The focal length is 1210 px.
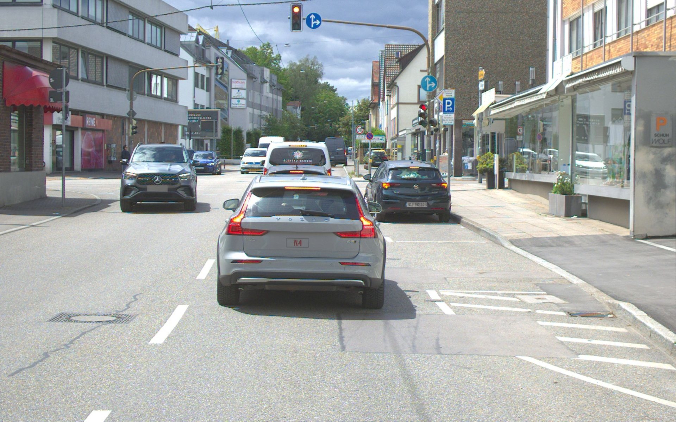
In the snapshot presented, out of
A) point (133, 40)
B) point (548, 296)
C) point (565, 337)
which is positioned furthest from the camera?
point (133, 40)

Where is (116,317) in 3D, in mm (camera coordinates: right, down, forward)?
(-2267, 1133, 12473)

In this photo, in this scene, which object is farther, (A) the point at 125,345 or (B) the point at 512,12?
(B) the point at 512,12

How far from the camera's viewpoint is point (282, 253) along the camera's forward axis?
1267 cm

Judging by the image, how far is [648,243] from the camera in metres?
21.6

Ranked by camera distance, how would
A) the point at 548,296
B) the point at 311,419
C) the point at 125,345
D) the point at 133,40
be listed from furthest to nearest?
1. the point at 133,40
2. the point at 548,296
3. the point at 125,345
4. the point at 311,419

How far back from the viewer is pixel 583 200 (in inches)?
1102

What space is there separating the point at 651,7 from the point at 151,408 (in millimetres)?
27421

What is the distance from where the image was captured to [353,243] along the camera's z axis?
41.6 ft

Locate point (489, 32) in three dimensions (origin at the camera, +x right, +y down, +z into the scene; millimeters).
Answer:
(7607, -8599, 59850)

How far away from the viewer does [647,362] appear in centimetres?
1020

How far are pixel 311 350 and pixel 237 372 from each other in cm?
123

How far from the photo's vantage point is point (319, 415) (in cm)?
765

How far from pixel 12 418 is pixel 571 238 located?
1677 cm

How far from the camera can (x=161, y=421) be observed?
730 cm

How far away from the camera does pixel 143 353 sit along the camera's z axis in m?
9.88

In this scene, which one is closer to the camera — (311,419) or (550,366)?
(311,419)

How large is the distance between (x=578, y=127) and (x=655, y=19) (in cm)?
373

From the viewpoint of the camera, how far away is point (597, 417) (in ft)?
25.5

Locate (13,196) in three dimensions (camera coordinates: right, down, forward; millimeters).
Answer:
(-8451, -270, 31613)

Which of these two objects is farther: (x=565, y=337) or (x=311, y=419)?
(x=565, y=337)

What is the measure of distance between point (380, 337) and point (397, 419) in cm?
391

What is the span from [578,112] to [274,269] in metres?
23.0
